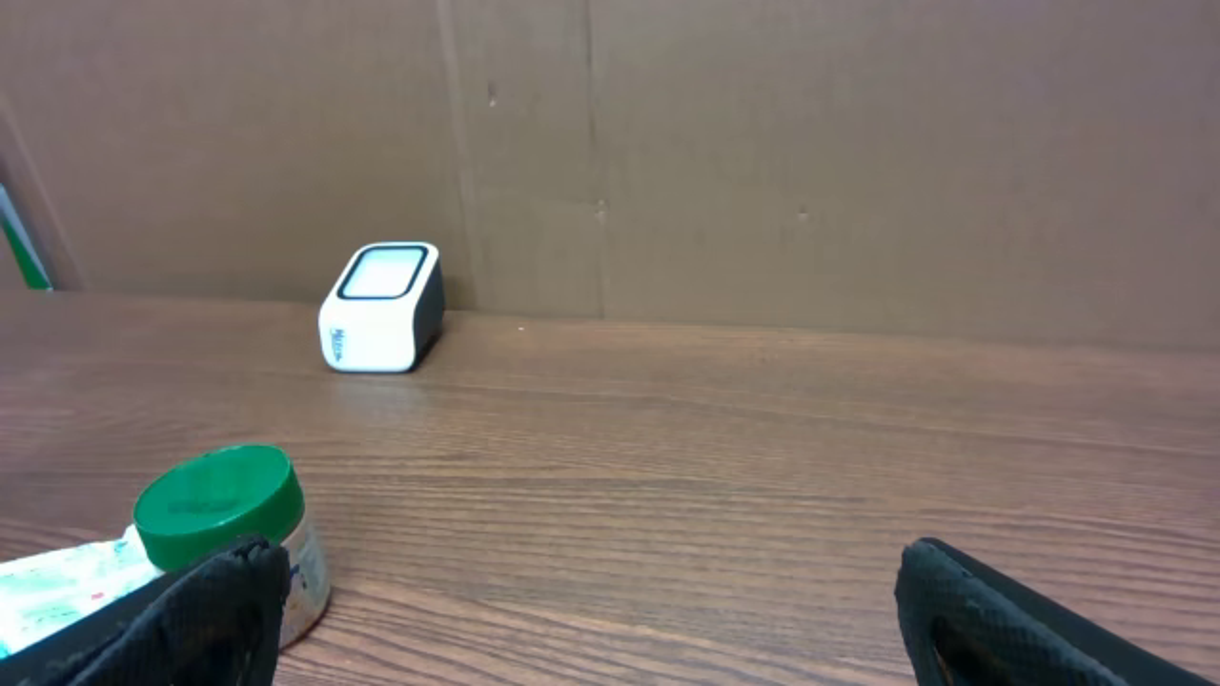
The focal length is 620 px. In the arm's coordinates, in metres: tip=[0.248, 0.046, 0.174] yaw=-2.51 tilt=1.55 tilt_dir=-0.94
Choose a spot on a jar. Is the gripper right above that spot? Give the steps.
Jar: at (225, 496)
Where the gripper would land: below the picture
Gap right in the picture ≈ -0.178 m
Gap up in the picture ≈ 0.148 m
Picture right, in the arm's axes = (cos(yaw), sin(yaw)) = (cos(-2.51), sin(-2.51)) = (-0.807, -0.590)
Picture up, in the arm's axes = (-sin(yaw), cos(yaw)) = (0.590, -0.807)
Move = gap right * picture right + gap up * picture up = -0.178 * (-0.807, -0.590) + 0.148 * (0.590, -0.807) = (0.231, -0.014) m
Target = tip + move = (0.248, 0.046) + (0.231, -0.014) = (0.479, 0.032) m
Length of the move = sqrt(0.231^2 + (-0.014)^2) = 0.231 m
Lined up (within 0.02 m)? 0.231 >= 0.02, so no
